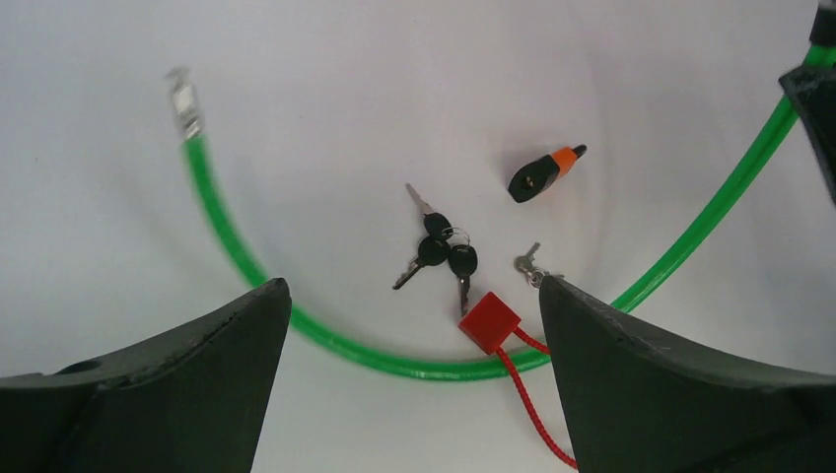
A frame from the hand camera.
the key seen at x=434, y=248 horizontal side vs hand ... Right.
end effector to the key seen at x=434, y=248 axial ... 113 mm.
